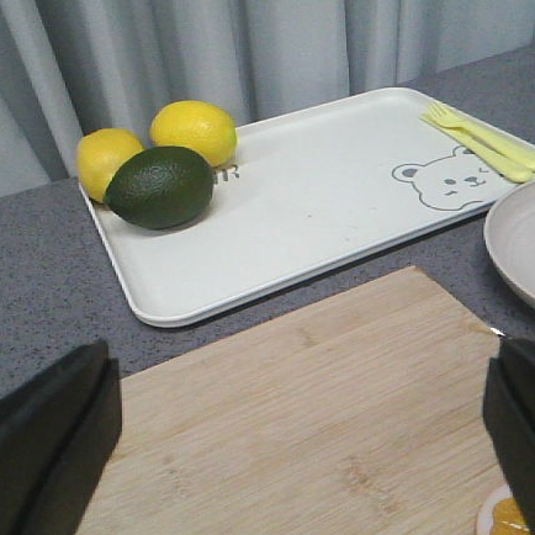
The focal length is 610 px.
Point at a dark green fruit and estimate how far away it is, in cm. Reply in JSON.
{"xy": [160, 189], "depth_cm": 47.3}
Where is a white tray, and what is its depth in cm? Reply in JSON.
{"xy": [333, 183], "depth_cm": 55.4}
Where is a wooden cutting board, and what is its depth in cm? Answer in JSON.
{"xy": [319, 435], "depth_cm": 30.8}
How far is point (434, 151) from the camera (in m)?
0.592
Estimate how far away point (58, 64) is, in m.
0.574
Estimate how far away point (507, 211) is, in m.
0.467
